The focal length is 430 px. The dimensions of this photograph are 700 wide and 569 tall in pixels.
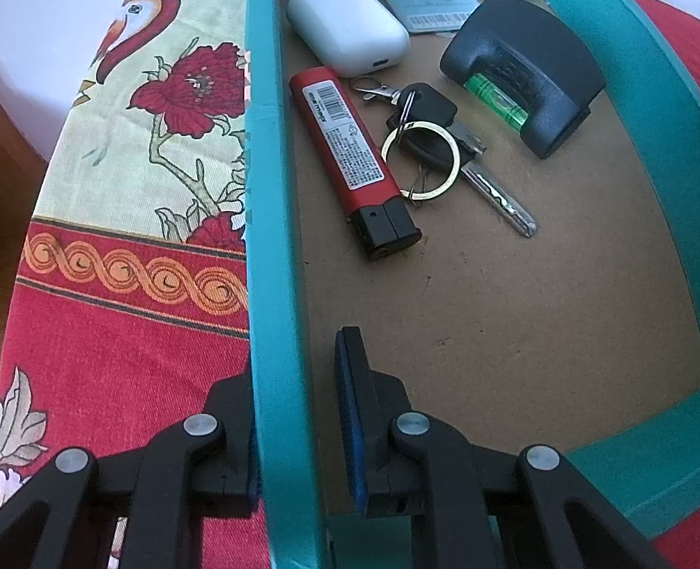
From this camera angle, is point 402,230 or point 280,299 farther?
point 402,230

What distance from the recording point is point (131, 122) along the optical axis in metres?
0.184

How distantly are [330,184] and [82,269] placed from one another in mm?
113

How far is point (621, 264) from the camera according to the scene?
180 millimetres

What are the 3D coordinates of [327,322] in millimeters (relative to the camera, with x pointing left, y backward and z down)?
(8, -153, 14)

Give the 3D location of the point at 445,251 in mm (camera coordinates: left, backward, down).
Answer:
(-38, -169, -12)

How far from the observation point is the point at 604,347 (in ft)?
0.551

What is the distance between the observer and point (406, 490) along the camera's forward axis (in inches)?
2.88

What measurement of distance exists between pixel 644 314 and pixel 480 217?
0.102 metres

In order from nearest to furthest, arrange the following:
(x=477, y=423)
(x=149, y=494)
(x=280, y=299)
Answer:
(x=149, y=494), (x=280, y=299), (x=477, y=423)

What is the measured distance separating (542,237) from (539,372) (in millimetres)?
59

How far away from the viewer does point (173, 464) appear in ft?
0.234

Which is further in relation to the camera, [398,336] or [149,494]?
[398,336]

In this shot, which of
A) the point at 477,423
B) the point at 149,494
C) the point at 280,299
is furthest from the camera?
the point at 477,423

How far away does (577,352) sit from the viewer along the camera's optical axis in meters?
0.166

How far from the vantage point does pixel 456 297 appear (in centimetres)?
16.5

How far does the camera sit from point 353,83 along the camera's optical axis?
18.2 cm

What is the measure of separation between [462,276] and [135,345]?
0.434ft

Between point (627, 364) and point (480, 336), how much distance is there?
0.268ft

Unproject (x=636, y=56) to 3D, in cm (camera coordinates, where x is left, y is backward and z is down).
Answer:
(-17.1, -17.8, -11.8)

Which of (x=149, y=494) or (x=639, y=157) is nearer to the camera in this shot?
(x=149, y=494)

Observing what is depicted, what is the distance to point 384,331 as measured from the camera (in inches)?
6.18

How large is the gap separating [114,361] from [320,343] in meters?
0.082
